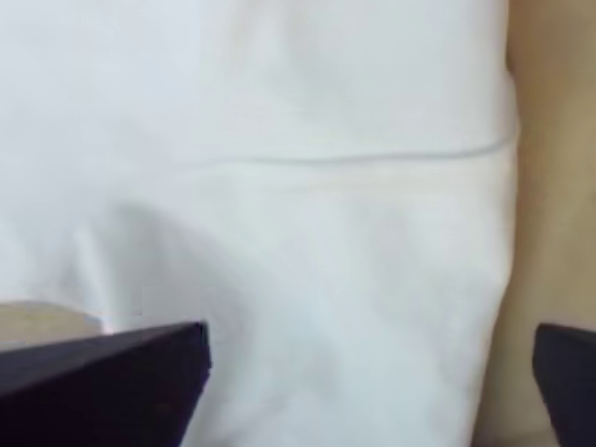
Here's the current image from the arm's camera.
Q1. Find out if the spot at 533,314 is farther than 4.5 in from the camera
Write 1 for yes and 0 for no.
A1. 1

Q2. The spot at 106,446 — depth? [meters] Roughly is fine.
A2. Around 0.08 m.

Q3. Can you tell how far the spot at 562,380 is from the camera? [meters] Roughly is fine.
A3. Around 0.10 m.

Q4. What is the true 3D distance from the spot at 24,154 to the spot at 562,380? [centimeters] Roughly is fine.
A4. Around 22 cm.

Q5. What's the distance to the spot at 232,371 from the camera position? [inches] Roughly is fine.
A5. Around 10 in.

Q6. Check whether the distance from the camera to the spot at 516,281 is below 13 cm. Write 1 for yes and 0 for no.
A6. 0

